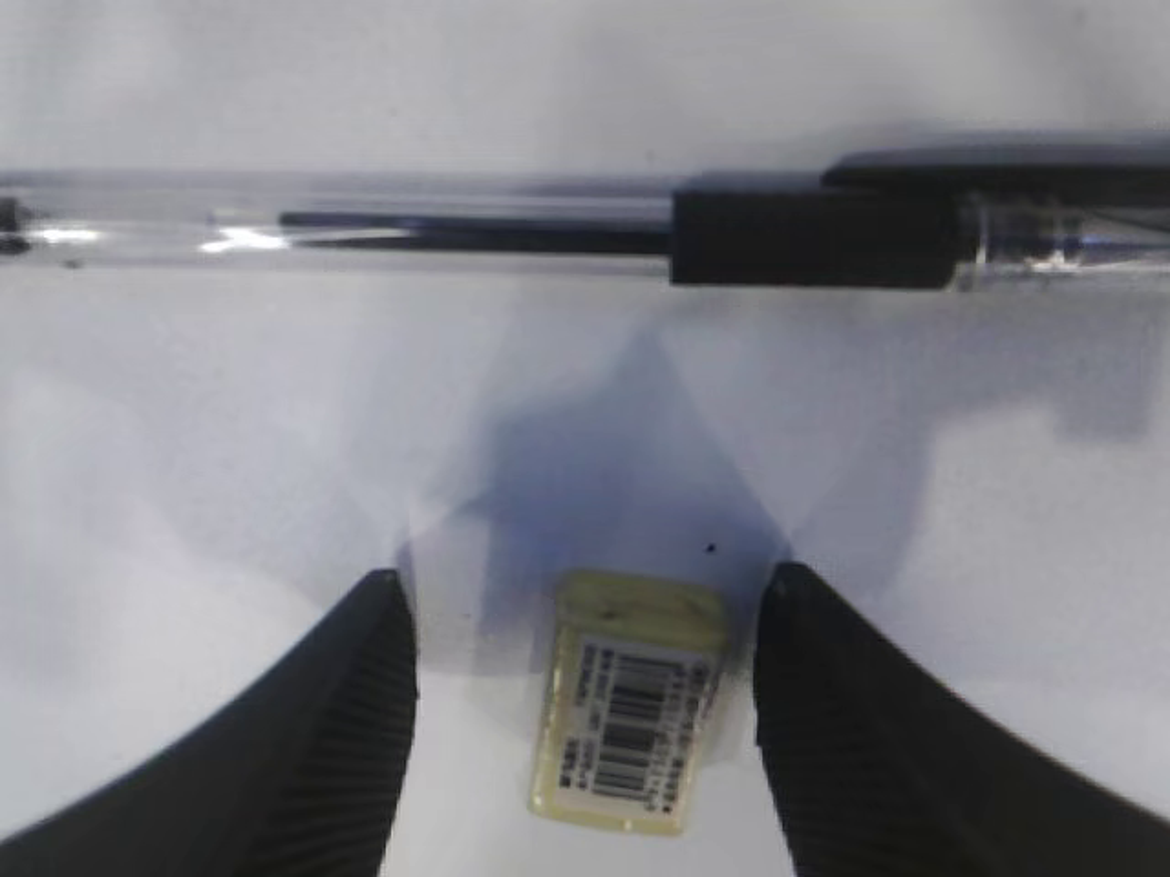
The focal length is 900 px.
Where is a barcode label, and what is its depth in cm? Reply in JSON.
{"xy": [640, 695], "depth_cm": 11.3}
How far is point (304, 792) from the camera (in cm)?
7.6
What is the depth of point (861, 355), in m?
0.108
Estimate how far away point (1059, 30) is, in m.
0.095
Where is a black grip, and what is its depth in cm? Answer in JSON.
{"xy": [737, 238], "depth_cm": 9.5}
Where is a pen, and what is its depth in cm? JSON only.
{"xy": [896, 220], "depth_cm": 9.5}
